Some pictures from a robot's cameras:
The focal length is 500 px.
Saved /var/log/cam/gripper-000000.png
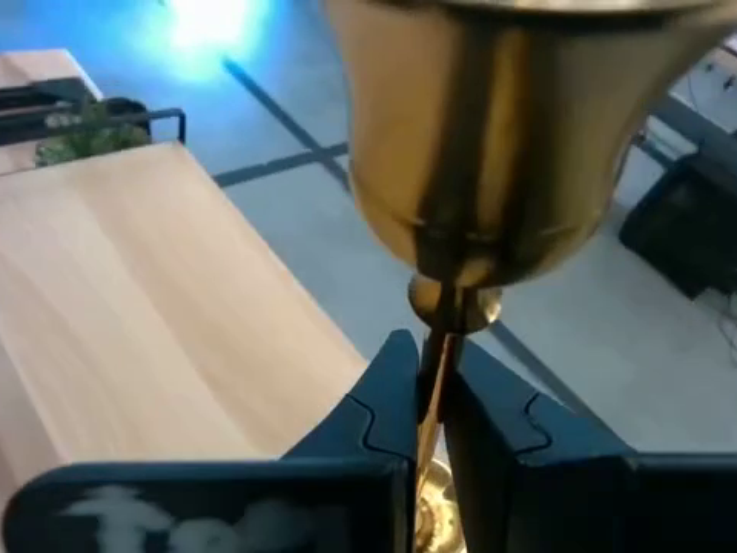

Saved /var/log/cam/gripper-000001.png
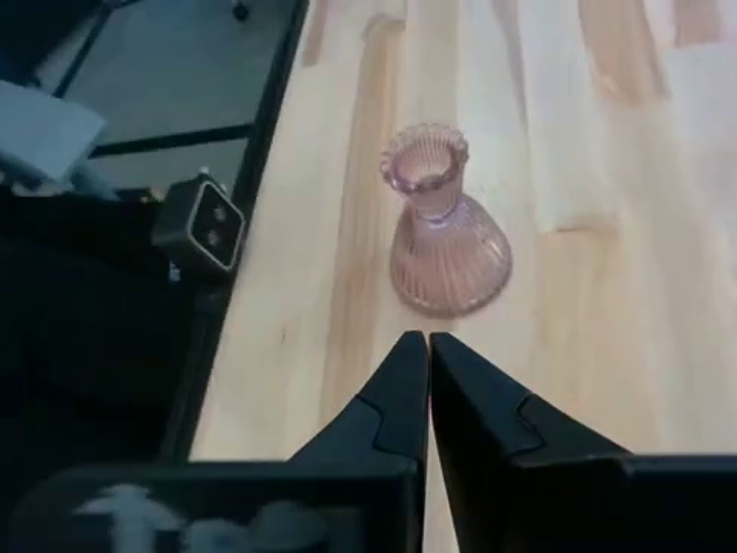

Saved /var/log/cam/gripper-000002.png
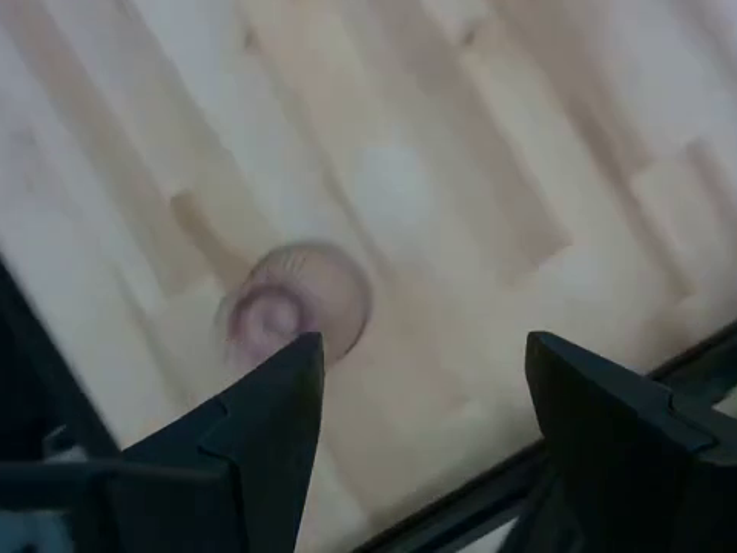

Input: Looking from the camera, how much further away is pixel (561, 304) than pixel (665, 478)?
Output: 0.203 m
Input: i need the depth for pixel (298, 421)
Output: 0.084 m
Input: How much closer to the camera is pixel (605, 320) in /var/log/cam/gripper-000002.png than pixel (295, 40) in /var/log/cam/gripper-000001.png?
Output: 0.182 m
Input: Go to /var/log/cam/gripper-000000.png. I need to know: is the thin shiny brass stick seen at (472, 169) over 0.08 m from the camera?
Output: nope
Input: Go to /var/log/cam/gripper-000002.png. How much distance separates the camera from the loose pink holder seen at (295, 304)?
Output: 0.274 m
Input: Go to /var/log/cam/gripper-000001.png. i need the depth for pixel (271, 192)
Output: 0.355 m
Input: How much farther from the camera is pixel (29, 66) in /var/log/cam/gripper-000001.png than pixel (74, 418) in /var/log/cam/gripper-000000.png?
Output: 2.085 m
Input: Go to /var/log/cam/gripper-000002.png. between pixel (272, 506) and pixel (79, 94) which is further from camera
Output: pixel (79, 94)
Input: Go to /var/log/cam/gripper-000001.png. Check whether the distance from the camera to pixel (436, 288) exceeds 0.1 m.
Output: yep
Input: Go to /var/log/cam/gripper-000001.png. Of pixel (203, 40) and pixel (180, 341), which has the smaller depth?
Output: pixel (180, 341)
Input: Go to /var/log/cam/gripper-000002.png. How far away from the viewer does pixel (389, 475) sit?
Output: 0.275 m
